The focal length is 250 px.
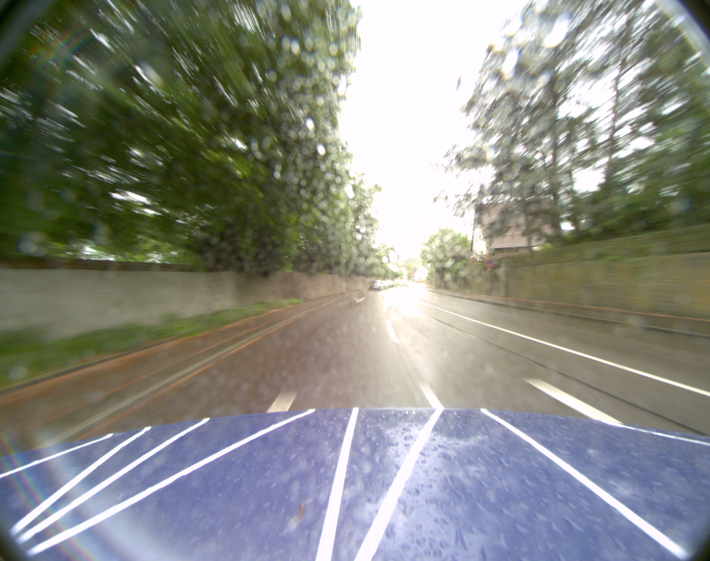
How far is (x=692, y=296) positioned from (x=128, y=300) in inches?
675

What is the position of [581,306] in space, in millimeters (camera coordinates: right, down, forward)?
(10076, 1058, 11173)

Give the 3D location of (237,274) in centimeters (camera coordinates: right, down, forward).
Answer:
(-611, -48, 1283)

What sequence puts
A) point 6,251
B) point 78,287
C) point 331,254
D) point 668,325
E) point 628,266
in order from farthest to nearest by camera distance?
point 331,254
point 628,266
point 668,325
point 78,287
point 6,251

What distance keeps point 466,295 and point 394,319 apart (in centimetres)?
1228

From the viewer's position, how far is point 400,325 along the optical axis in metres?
8.92

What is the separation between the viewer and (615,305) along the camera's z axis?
973cm

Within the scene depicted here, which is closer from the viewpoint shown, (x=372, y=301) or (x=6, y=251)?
(x=6, y=251)

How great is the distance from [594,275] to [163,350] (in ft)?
51.5

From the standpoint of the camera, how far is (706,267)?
722cm

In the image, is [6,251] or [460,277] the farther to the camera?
[460,277]

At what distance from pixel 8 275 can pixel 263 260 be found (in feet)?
27.2

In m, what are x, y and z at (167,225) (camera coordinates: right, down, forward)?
(-6.05, -1.83, 7.99)

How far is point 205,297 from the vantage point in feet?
34.4

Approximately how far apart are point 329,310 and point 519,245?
24141mm

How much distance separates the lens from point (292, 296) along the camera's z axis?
18307 millimetres

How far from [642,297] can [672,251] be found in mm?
1724

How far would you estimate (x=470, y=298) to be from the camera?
18028 mm

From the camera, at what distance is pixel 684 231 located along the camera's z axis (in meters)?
7.73

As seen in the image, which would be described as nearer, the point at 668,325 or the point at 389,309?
the point at 668,325

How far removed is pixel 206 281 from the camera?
1060 centimetres

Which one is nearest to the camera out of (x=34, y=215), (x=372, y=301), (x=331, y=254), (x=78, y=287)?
(x=34, y=215)

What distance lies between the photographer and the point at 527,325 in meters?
8.61
